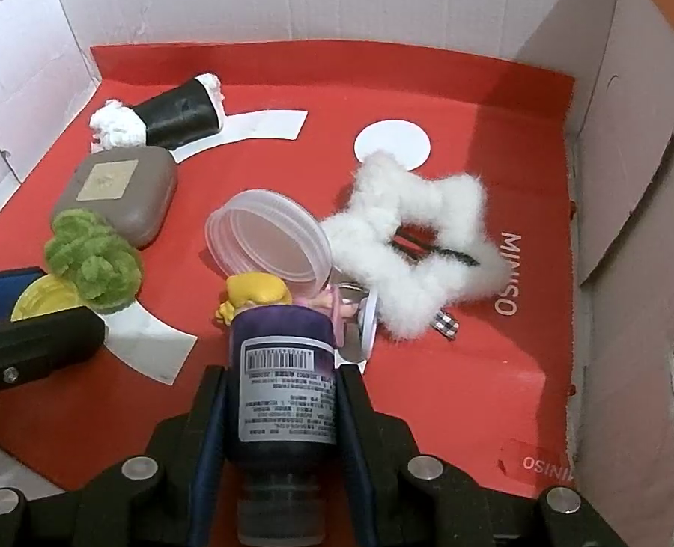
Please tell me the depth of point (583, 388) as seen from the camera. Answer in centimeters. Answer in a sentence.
The distance between the lens and point (583, 388) is 12.5 centimeters.
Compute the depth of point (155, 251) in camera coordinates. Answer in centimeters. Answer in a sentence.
Point (155, 251) appears at a camera distance of 16.7 centimeters.
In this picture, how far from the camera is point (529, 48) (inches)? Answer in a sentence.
Point (529, 48) has a depth from the camera of 6.5 inches.
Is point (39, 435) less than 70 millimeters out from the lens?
No.
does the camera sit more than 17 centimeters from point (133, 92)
Yes.
